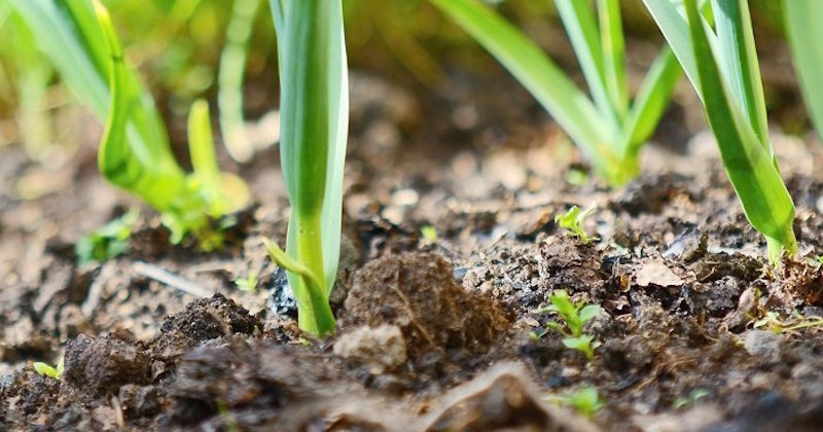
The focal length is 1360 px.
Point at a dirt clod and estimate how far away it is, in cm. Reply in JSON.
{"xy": [423, 304], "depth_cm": 39.3}
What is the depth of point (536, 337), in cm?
39.3
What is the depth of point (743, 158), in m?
0.40
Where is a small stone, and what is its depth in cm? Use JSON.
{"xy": [373, 347], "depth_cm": 38.0}
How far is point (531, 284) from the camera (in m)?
0.43
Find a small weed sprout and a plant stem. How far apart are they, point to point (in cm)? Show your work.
Small weed sprout: at (572, 322), depth ≈ 39.5 cm
Plant stem: at (314, 263), depth ≈ 41.1 cm
Difference across the image ≈ 7.8 cm
Depth difference = 41.1 - 39.5 = 1.6 cm
Distance = sqrt(difference across the image^2 + depth difference^2) = sqrt(7.8^2 + 1.6^2) = 8.0 cm
